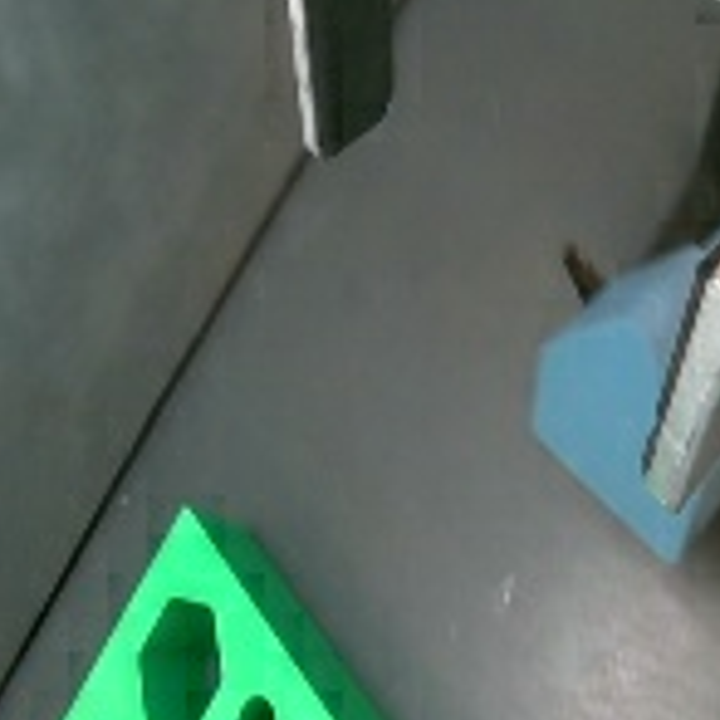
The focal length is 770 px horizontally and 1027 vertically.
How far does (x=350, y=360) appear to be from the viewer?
1.429ft

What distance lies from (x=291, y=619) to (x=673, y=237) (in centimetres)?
23.4

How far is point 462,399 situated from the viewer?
395 millimetres

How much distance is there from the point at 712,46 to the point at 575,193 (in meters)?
0.09

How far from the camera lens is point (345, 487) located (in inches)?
16.41

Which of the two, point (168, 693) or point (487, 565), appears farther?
point (168, 693)

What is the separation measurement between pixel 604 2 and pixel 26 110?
32.2 centimetres

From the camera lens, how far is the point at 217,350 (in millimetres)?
486

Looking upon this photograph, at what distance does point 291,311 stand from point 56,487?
6.63 inches

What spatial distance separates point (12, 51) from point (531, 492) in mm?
335

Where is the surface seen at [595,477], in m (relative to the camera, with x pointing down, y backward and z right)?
(0.030, -0.258, 0.081)

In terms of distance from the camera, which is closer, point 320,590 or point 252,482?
point 320,590

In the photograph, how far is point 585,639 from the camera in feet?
1.10

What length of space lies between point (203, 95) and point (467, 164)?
159mm

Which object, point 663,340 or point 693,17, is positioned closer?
point 663,340

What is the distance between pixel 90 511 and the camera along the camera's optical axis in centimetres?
49.6

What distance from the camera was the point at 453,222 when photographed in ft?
1.39

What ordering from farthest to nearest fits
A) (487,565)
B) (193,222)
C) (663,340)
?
1. (193,222)
2. (487,565)
3. (663,340)

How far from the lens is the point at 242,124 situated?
0.47m

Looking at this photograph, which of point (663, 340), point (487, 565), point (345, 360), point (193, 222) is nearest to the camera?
point (663, 340)

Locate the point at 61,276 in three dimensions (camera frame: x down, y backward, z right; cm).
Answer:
(-3.6, -47.1, -17.3)

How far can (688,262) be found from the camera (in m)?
0.23

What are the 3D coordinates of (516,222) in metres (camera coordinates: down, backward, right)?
(-0.054, -0.404, 0.084)
